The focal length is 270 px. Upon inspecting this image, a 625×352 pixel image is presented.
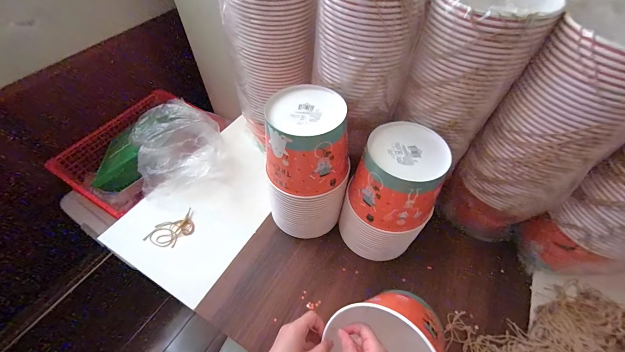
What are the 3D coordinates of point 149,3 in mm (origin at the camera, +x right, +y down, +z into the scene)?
(-568, -602, 953)

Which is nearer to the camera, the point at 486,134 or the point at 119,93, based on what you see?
the point at 486,134

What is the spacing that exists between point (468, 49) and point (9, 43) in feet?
3.524

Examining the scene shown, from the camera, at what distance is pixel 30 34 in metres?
0.743

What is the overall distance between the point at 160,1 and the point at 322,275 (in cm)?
106.6

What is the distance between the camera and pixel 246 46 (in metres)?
0.530

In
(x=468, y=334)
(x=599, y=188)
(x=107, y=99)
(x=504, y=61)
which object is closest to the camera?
(x=504, y=61)

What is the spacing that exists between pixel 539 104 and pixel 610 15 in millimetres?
134

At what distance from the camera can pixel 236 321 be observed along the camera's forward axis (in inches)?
19.76

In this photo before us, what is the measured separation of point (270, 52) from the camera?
533mm

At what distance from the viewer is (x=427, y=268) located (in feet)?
1.884

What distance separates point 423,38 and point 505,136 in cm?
20.9

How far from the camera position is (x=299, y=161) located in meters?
0.430

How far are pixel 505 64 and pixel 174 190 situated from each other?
25.11 inches

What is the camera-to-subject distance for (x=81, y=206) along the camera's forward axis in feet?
3.159

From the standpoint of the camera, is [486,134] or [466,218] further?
[466,218]

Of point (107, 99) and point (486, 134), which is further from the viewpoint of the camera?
point (107, 99)

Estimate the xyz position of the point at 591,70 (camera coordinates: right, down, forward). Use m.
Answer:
(0.326, -0.123, 0.319)

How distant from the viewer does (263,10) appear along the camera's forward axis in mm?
474

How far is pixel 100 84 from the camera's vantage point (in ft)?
2.931

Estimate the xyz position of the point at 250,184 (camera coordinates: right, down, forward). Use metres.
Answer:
(-0.163, 0.023, 0.720)

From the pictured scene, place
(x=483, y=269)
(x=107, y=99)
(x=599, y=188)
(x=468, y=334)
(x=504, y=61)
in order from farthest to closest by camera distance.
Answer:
(x=107, y=99) > (x=483, y=269) > (x=468, y=334) > (x=599, y=188) > (x=504, y=61)

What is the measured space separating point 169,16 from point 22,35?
42.8cm
